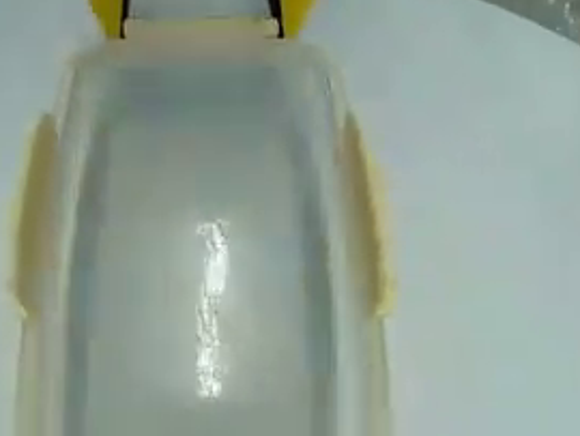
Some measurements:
Along the camera's viewing axis, the spot at pixel <48, 155> is 14 cm out.
In this image, the depth of the spot at pixel <527, 374> is roughly 20 cm.
The nearer to the camera, of the spot at pixel <469, 321> and the spot at pixel <458, 7>, is the spot at pixel <469, 321>.
